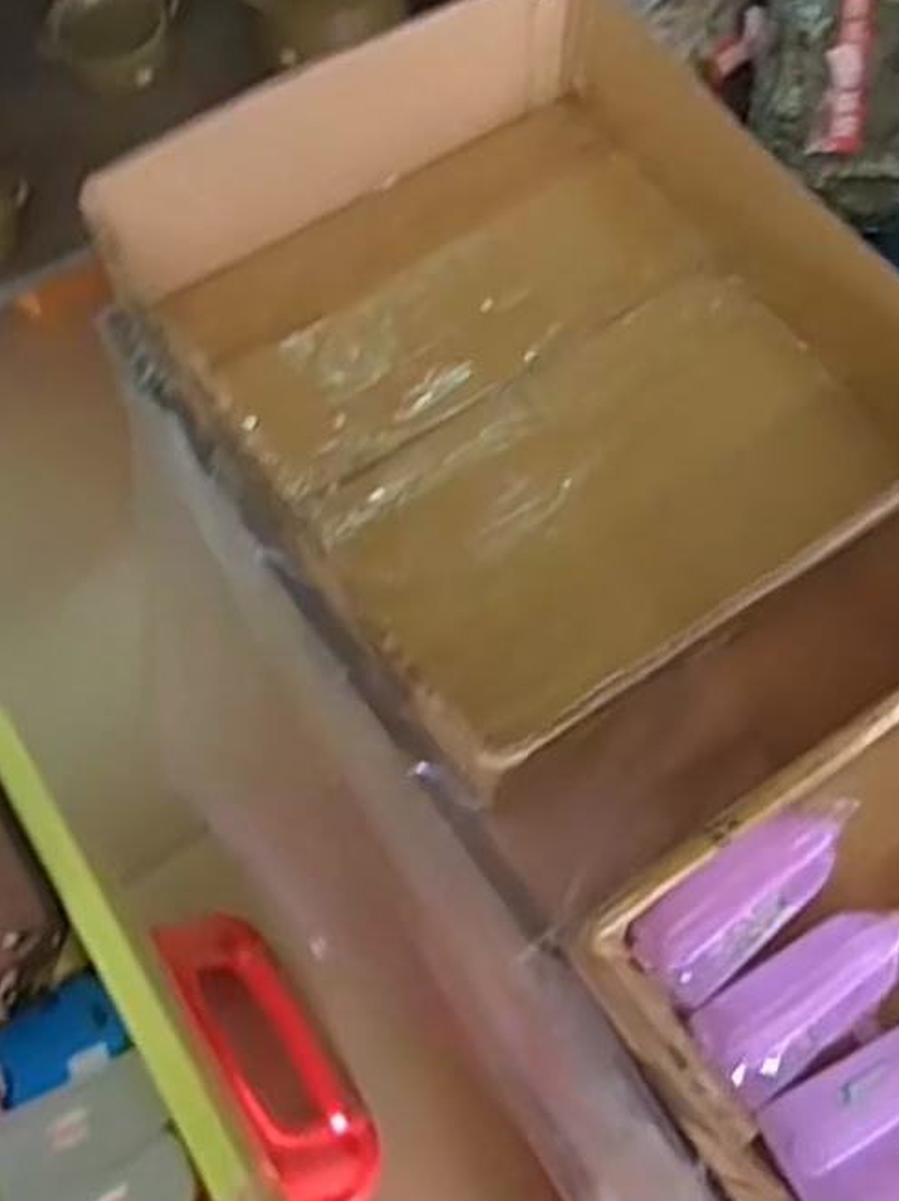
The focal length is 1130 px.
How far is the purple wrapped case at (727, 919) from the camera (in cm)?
68.0
